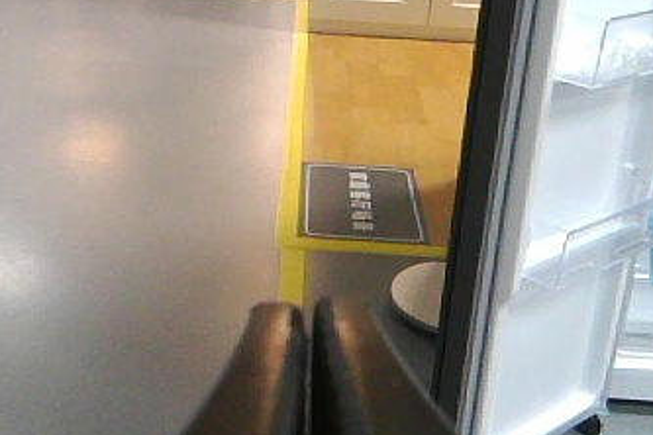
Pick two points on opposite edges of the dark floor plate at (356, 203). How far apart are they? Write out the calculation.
Physical span ≈ 29.1 cm
Endpoints: (301, 200), (420, 207)
Span in the image = √((420 − 301)² + (207 − 200)²) = 119 px
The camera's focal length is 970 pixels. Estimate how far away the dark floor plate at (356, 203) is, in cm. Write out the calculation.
Distance = focal length × physical span / span in the image = 970 × 29.1 / 119 = 237.2 cm
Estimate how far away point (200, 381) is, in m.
1.653
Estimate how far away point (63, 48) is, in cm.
342.0
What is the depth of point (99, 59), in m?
3.316
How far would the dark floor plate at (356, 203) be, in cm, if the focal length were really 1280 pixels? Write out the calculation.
Distance = focal length × physical span / span in the image = 1280 × 29.1 / 119 = 313.0 cm
